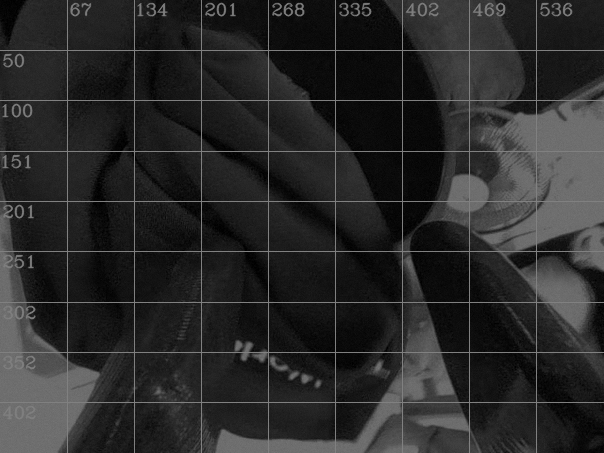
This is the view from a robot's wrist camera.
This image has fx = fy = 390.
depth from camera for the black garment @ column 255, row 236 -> 10.5 cm
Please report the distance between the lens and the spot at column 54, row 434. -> 65.3 cm
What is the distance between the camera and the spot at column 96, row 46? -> 14.3 cm
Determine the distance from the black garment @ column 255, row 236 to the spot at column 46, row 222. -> 7.9 cm
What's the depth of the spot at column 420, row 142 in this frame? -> 32.6 cm
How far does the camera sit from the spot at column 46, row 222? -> 13.0 cm
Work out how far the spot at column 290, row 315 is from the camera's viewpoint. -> 11.1 cm
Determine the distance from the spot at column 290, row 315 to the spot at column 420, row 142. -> 25.7 cm
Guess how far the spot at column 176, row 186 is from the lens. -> 11.2 cm
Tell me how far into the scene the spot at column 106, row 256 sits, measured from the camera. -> 12.8 cm
